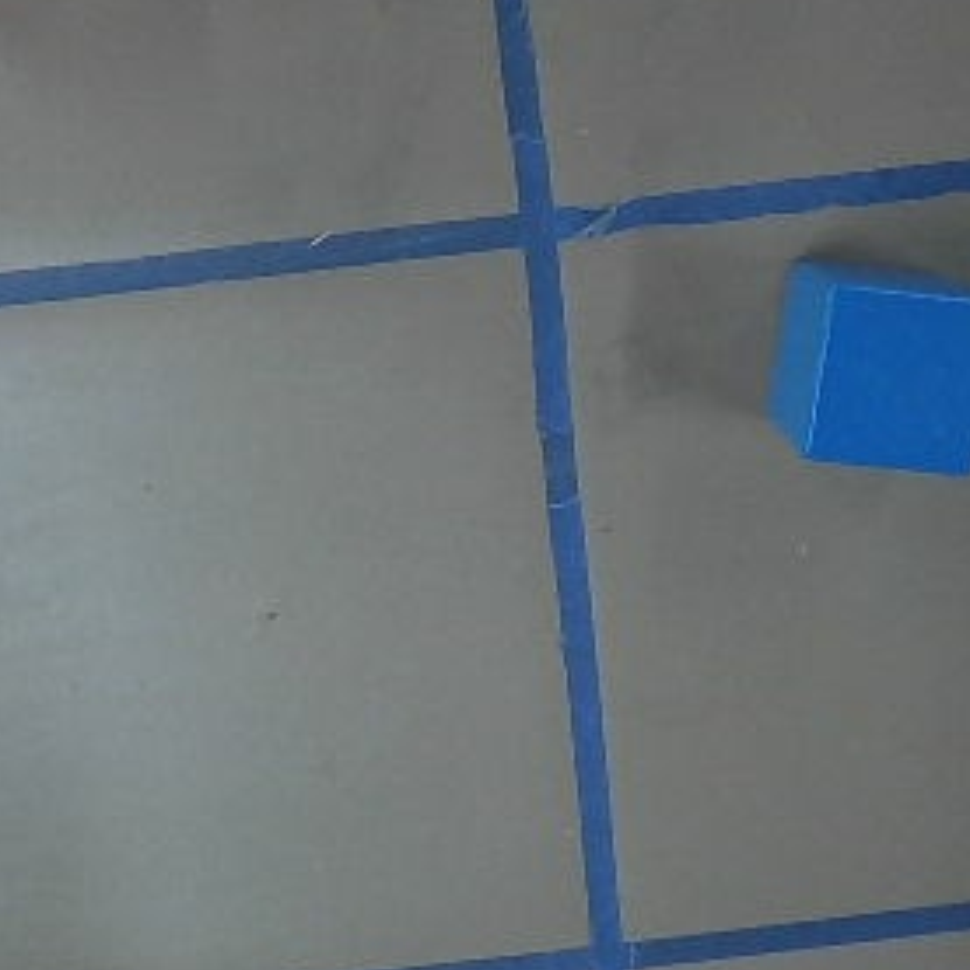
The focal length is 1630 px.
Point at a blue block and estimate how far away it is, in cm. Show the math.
Position in the image: (884, 379)
Edge pixels: (874, 464), (901, 273)
Size in the image = √((901 - 874)² + (464 - 273)²) = 193 px
Physical size ≈ 5.3 cm
Depth = focal length · physical size / size in the image = 1630 · 5.3 / 193 = 44.8 cm
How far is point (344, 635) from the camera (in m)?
0.508
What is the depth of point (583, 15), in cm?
46.9
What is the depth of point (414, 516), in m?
0.500
